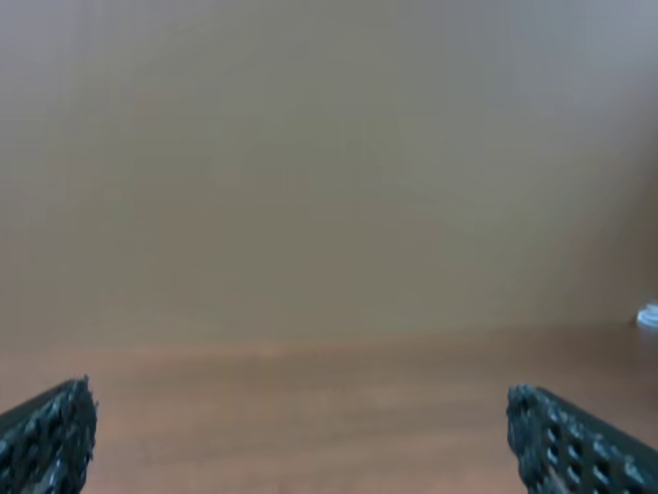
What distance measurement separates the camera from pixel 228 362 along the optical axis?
59.7 cm

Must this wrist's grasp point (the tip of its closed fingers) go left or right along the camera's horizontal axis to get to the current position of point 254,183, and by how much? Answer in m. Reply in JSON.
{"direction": "left", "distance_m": 0.097}

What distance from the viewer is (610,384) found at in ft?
2.025

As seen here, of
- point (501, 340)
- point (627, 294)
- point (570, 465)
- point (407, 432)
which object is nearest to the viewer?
point (570, 465)

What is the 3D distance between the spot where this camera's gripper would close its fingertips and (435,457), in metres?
0.410

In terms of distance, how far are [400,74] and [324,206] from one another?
0.687 ft

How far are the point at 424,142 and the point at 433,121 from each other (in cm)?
3.2

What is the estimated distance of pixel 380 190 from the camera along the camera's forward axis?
654mm

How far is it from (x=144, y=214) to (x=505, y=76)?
0.548 m

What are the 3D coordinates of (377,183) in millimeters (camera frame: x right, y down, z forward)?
(70, -92, 650)

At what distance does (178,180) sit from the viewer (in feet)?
1.893

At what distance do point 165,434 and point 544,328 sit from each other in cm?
65.2

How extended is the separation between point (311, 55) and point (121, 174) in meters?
0.290

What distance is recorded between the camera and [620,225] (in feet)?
2.581

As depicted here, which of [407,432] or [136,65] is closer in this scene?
[407,432]

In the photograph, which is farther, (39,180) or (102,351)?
(102,351)

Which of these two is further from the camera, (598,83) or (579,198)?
(579,198)

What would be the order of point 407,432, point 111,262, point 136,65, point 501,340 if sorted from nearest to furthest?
point 407,432 → point 136,65 → point 111,262 → point 501,340

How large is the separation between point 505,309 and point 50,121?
0.732 metres

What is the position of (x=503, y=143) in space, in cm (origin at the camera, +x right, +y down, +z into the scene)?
(26.5, -15.8, 68.6)

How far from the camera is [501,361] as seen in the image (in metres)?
0.664

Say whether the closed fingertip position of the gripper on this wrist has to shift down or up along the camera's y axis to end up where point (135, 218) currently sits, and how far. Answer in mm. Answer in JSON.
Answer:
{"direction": "up", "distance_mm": 71}

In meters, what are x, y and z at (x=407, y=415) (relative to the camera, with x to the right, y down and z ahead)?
(0.090, 0.193, 0.514)

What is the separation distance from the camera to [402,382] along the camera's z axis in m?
0.585

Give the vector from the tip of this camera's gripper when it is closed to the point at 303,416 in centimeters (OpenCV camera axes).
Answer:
(-2.4, 15.6, 40.0)

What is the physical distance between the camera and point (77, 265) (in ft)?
1.878

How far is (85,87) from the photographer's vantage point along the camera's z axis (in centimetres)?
51.9
